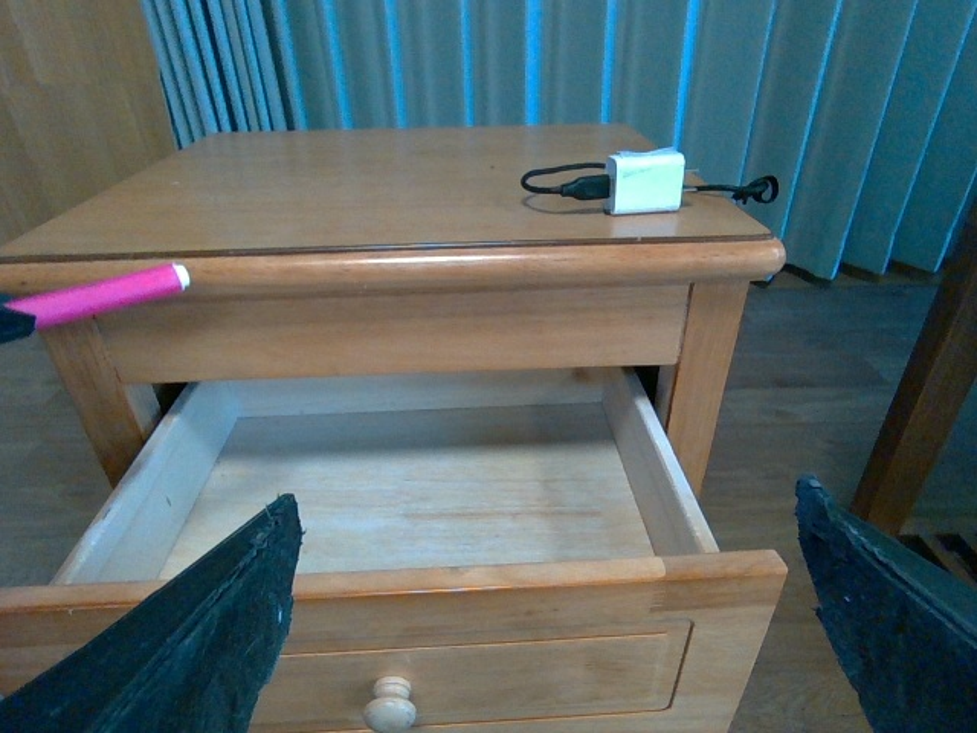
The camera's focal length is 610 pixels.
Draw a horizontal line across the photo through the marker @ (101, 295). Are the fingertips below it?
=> Yes.
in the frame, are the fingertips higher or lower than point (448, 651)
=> In the frame, the fingertips appear higher than point (448, 651).
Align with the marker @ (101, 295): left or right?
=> Left, I think.
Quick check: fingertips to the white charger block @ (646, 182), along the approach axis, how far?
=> 33.7 cm along the approach axis.
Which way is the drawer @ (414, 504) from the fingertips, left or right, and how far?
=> 6.5 cm to the left, more or less.
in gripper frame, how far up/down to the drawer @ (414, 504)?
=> The up/down offset of the drawer @ (414, 504) from the tool axis, in the tool frame, is 24.4 cm down.
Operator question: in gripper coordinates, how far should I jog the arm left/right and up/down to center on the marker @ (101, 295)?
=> The alignment correction needed for the marker @ (101, 295) in gripper coordinates is 18.5 cm to the left and 3.7 cm down.
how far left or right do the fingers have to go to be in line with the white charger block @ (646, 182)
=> 9.5 cm to the right to line up with the white charger block @ (646, 182).
